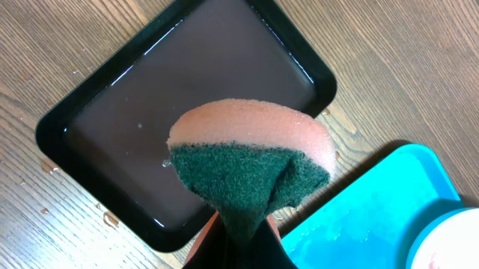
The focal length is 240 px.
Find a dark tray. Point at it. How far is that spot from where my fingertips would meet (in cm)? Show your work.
Where the fingertips would meet: pixel (238, 221), depth ≈ 9.5 cm
Dark tray: pixel (228, 73), depth ≈ 28.8 cm
Forward = object depth - fingertip depth = 28.8 - 9.5 = 19.3 cm
Right of the fingertips ≈ -1.3 cm
Down from the fingertips ≈ -10.7 cm
Straight-line distance = √(forward² + right² + down²) = √(19.3² + (-1.3)² + (-10.7)²) = 22.1 cm
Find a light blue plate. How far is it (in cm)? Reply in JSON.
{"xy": [358, 235], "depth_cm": 33.5}
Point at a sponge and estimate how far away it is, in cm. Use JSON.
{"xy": [253, 160], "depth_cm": 6.7}
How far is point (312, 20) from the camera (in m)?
0.31
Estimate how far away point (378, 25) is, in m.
0.32
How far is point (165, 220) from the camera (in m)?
0.29
